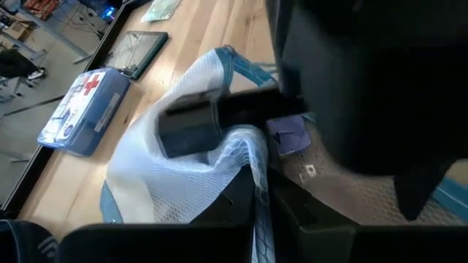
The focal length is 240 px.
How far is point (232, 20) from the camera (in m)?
0.368
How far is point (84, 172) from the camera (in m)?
0.371
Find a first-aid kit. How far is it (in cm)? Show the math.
Pixel: (72, 134)
Edges: (62, 149), (114, 68)
Size in the image = √((114 - 62)² + (149 - 68)²) = 96 px
True size ≈ 15.7 cm
Depth = focal length · true size / size in the image = 240 · 15.7 / 96 = 39.2 cm
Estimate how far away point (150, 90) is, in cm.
38.9
